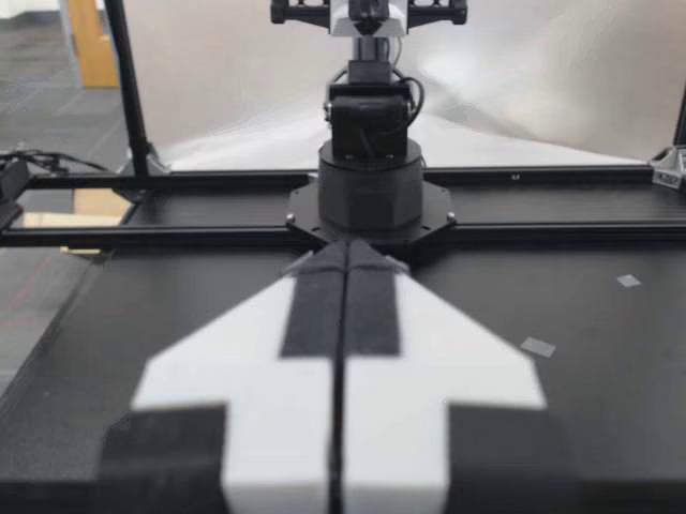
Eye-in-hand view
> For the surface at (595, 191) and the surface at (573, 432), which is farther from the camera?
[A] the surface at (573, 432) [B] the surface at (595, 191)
[B]
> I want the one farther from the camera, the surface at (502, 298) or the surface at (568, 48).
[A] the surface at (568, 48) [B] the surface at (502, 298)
[A]
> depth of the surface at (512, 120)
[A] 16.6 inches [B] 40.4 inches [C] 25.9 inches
[B]
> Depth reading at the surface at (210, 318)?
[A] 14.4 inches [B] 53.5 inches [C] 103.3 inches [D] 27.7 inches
[D]
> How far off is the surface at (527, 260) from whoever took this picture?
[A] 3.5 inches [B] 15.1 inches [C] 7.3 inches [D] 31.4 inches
[D]
